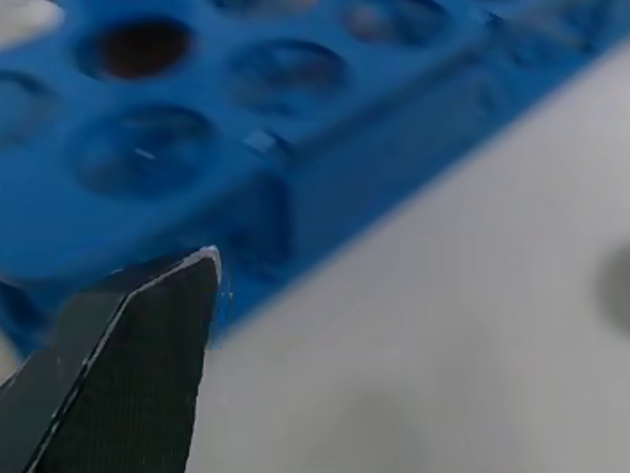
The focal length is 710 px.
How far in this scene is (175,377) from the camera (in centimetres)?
8.7

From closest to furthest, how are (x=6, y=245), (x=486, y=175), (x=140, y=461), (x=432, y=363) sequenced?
(x=140, y=461) < (x=6, y=245) < (x=432, y=363) < (x=486, y=175)

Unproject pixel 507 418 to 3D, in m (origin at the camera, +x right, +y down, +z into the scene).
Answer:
(0.040, 0.038, 0.146)

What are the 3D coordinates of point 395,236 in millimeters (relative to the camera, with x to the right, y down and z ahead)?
(21, 0, 182)

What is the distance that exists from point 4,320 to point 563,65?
0.18 metres

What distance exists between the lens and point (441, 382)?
15.3cm

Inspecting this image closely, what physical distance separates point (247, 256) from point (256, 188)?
0.074ft

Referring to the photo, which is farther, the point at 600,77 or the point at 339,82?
the point at 600,77

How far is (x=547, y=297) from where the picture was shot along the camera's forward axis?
167mm

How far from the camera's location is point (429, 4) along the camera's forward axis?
0.18m

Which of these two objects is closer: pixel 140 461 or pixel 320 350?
pixel 140 461

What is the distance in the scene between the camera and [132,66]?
18.3 centimetres

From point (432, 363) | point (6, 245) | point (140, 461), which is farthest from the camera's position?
point (432, 363)

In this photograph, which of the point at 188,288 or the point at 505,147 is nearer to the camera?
the point at 188,288

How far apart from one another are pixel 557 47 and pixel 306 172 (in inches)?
4.83

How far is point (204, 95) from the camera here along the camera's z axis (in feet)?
0.51

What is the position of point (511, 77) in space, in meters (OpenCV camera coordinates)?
(0.062, -0.051, 0.219)

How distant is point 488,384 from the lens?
152 millimetres

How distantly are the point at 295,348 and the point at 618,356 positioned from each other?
7.3 cm

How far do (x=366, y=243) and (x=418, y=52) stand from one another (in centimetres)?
4.9

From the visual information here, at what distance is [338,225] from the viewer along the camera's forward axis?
17.5cm

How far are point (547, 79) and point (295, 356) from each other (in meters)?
0.13

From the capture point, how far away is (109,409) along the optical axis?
0.232 feet
